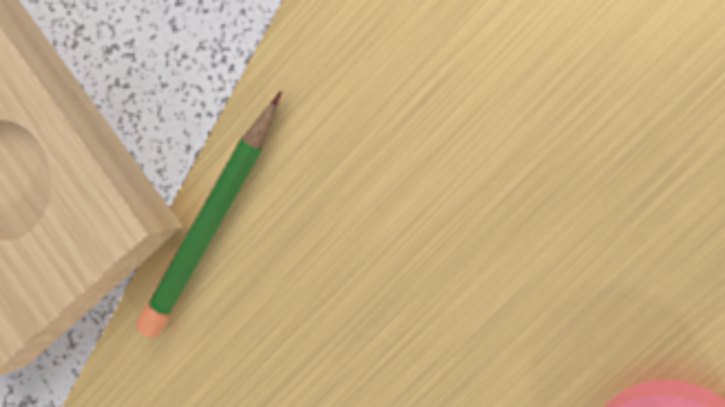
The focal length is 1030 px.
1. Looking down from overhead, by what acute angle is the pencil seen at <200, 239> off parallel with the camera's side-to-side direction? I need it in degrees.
58
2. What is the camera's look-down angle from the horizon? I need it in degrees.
70
